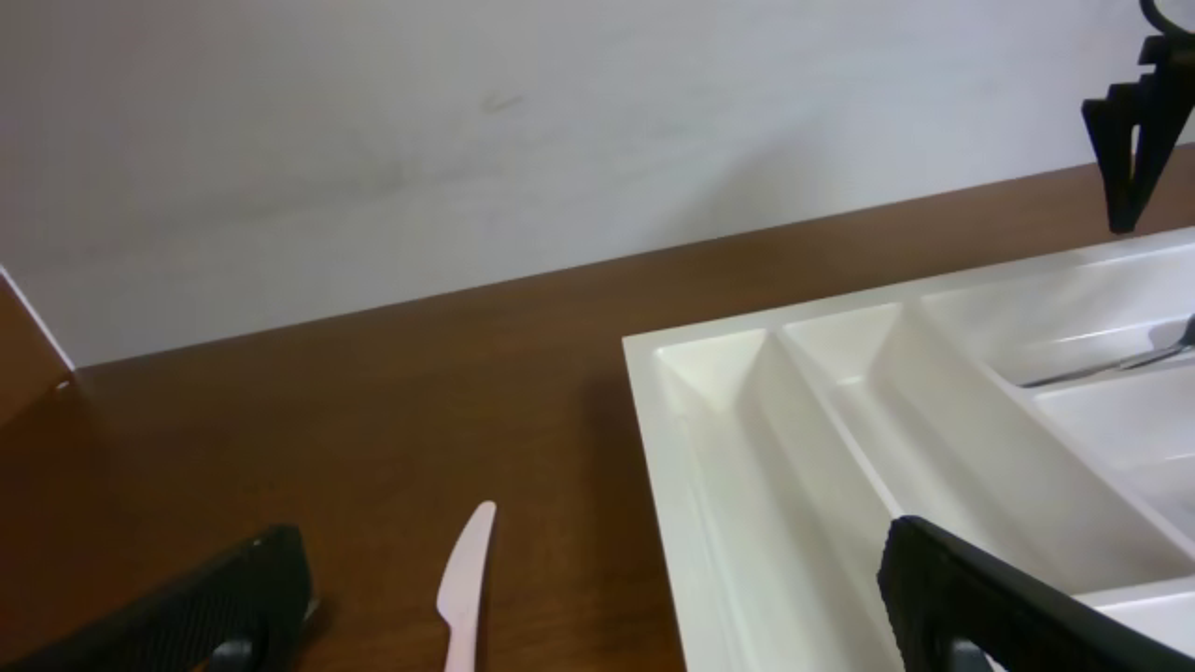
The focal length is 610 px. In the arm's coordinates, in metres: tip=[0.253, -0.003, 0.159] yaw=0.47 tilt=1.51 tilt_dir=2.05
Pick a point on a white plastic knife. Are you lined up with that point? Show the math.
White plastic knife: pixel (458, 600)
Spot straight below the gripper: below the picture
Offset right in the picture ≈ -0.100 m
Offset up in the picture ≈ 0.129 m
Picture right, in the arm's axes = (cos(yaw), sin(yaw)) = (cos(0.47), sin(0.47)) = (0.892, 0.453)
Picture up, in the arm's axes = (-sin(yaw), cos(yaw)) = (-0.453, 0.892)
Move = offset right × picture right + offset up × picture up = -0.100 × (0.892, 0.453) + 0.129 × (-0.453, 0.892) = (-0.148, 0.070) m
New position = tip + move = (0.253, -0.003) + (-0.148, 0.070) = (0.105, 0.067) m
Length of the move = √((-0.148)² + 0.070²) = 0.164 m
Lined up (within 0.02 m)? 0.164 ≥ 0.02, so no
